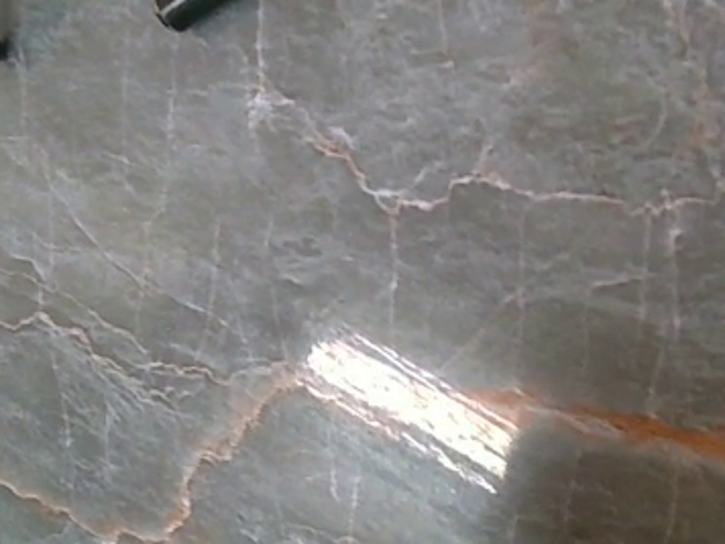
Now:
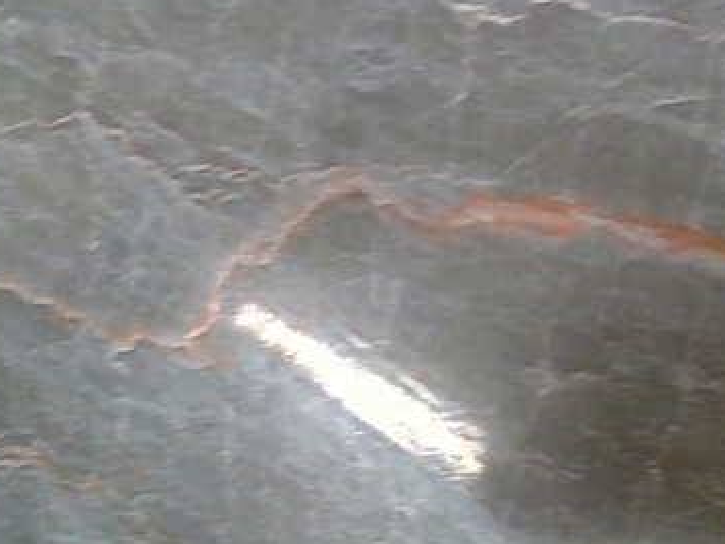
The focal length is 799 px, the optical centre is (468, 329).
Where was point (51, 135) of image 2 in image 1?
[18, 336]
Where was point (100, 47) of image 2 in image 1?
[49, 250]
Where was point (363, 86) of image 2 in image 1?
[296, 279]
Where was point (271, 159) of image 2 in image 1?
[219, 355]
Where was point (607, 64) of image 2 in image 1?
[538, 245]
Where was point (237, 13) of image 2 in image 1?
[167, 210]
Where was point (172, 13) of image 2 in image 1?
[108, 213]
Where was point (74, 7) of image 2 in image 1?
[21, 211]
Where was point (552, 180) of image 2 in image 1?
[497, 370]
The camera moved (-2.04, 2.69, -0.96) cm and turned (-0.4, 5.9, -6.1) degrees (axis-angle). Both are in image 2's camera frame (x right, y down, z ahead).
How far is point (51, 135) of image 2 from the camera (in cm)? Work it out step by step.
Match in image 1: (18, 336)
Lens distortion: small
With the camera's turn undone = (18, 336) rotated by (0.4, -5.9, 6.1) degrees = (-95, 275)
Parallax in x = -95 - 51 = -146 px
Pixels from centre = -95 - 468 = -563 px
Depth = (focal length * move right - pixels from centre * move ahead) / parallax = (799 * (-2.04) - (-563) * (-0.96)) / (-146) = (-1629.96 - 540.48) / (-146) = -2170.44 / (-146) = 14.9 cm
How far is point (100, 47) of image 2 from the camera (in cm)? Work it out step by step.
Match in image 1: (49, 250)
Lens distortion: small
With the camera's turn undone = (49, 250) rotated by (0.4, -5.9, 6.1) degrees = (-51, 188)
Parallax in x = -51 - 100 = -151 px
Pixels from centre = -51 - 468 = -519 px
Depth = (focal length * move right - pixels from centre * move ahead) / parallax = (799 * (-2.04) - (-519) * (-0.96)) / (-151) = (-1629.96 - 498.24) / (-151) = -2128.2 / (-151) = 14.1 cm
